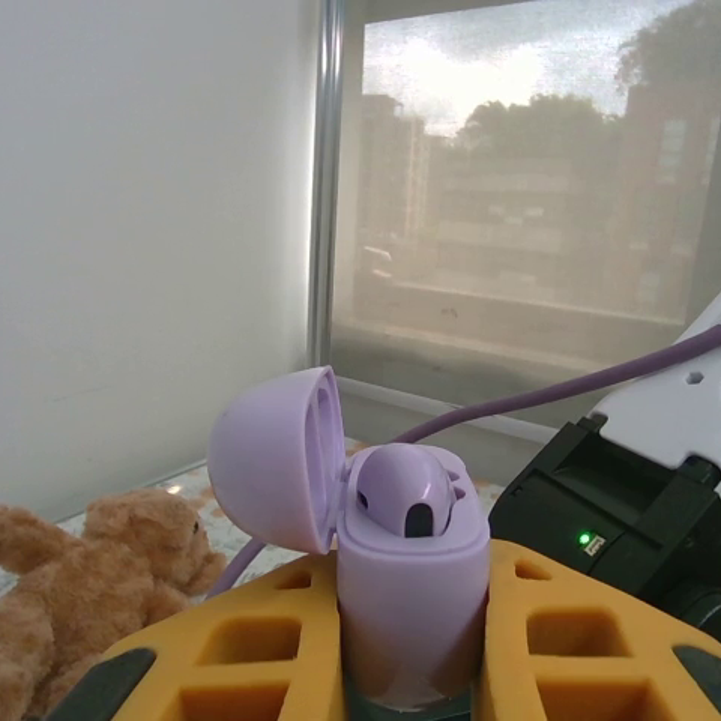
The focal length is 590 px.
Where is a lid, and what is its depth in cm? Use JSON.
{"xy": [277, 443], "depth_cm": 7.4}
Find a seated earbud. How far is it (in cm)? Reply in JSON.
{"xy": [403, 488], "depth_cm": 7.4}
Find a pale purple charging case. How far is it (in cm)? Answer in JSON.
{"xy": [283, 476], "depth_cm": 7.3}
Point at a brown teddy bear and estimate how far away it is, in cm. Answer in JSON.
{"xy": [86, 592], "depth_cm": 44.1}
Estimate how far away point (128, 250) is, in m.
0.745
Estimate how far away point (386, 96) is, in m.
0.951
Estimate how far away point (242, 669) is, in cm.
6.0
